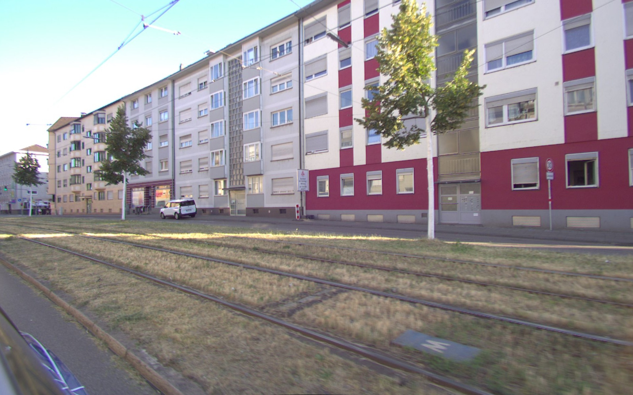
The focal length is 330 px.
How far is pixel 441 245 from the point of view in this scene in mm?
8933

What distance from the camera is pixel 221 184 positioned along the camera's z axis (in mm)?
33667

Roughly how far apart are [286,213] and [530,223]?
653 inches

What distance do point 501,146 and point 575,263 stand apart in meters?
12.0

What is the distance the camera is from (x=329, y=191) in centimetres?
2369

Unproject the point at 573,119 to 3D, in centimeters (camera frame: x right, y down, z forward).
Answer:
(1168, -333, 1466)

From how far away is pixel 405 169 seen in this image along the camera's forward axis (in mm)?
19868

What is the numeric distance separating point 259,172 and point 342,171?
8.28m

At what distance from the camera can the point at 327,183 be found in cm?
2452

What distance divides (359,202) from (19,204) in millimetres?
92866

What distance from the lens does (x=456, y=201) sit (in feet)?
59.3

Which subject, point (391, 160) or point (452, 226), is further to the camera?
point (391, 160)

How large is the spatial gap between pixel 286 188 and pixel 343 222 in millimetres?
7023

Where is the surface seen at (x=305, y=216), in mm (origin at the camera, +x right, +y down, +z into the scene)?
(-440, 1422, 23881)

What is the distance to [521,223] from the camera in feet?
52.4

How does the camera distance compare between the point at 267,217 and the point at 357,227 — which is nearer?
the point at 357,227

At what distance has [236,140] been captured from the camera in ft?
105

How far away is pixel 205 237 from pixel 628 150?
1713 centimetres

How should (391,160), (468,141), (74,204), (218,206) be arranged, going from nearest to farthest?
(391,160), (468,141), (218,206), (74,204)

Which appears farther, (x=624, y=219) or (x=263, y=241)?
(x=624, y=219)

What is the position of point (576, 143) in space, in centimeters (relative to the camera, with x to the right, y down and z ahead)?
(1175, -230, 1459)

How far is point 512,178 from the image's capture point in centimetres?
1621

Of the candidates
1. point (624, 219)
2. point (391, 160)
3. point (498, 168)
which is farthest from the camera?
point (391, 160)
